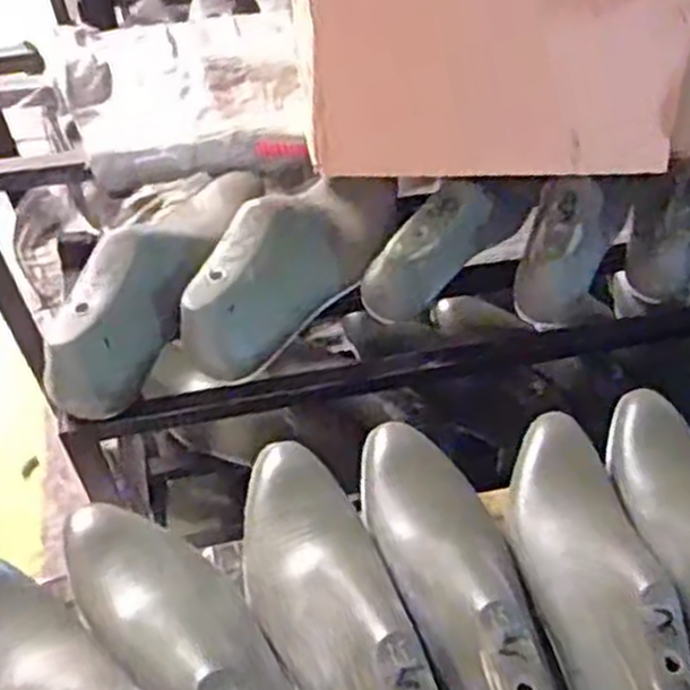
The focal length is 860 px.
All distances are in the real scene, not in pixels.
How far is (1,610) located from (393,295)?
38.5 centimetres

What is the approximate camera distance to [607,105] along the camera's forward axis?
63.8cm

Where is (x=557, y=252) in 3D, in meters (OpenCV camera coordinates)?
(0.176, -0.075, 0.708)

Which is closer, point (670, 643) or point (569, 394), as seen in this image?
point (670, 643)

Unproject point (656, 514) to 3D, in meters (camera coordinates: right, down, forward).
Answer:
(0.193, 0.104, 0.512)

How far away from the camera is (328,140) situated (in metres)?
0.647

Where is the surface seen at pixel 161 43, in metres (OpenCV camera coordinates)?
(-0.180, -0.297, 0.914)

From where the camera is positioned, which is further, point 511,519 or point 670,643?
point 511,519

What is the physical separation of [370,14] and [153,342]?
0.289m

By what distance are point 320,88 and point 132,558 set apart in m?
0.347

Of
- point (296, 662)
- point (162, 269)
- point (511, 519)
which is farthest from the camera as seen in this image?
point (162, 269)

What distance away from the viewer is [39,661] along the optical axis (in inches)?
17.92

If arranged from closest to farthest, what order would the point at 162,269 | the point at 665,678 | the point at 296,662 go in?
the point at 665,678 → the point at 296,662 → the point at 162,269

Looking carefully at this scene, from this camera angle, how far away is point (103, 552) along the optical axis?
0.524 m

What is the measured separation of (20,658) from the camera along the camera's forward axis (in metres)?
0.462

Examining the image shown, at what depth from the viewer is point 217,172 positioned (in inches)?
32.92

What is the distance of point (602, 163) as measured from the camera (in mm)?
656

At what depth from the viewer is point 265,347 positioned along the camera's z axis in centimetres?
70.9

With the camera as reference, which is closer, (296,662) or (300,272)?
(296,662)

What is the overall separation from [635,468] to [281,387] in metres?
0.308

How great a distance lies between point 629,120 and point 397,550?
36.5cm

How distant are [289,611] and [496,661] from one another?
0.425ft

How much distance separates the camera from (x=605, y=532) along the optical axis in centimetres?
49.1
